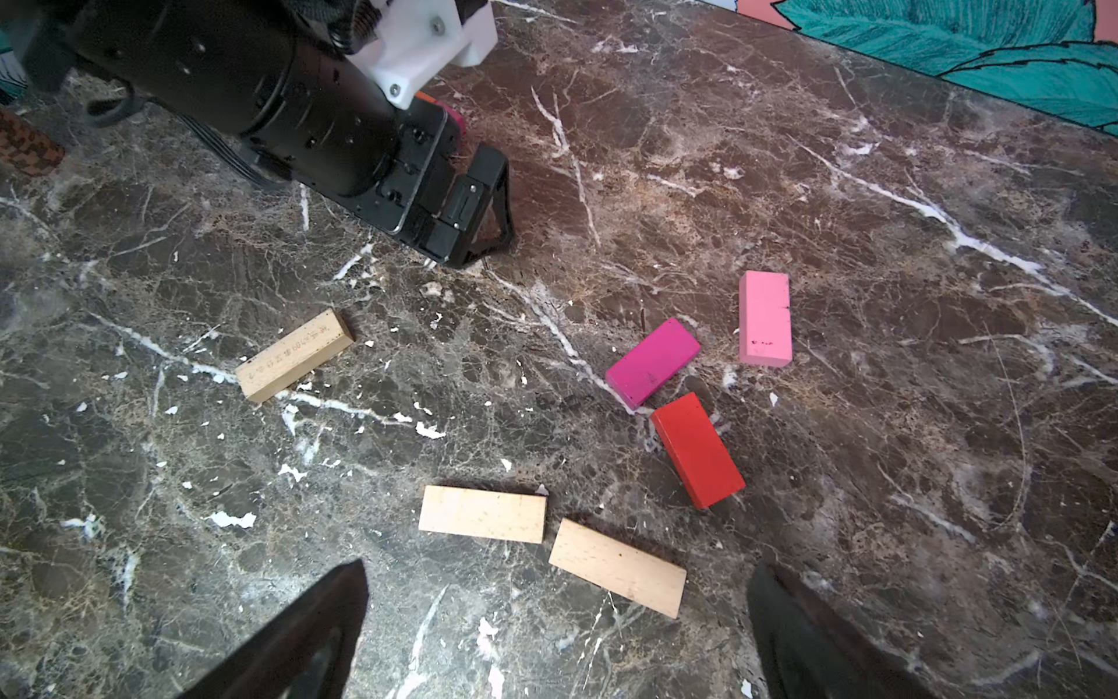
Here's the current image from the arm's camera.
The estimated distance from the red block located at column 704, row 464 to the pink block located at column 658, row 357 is 7 centimeters.
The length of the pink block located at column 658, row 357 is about 6 centimeters.
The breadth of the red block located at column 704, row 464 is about 3 centimeters.
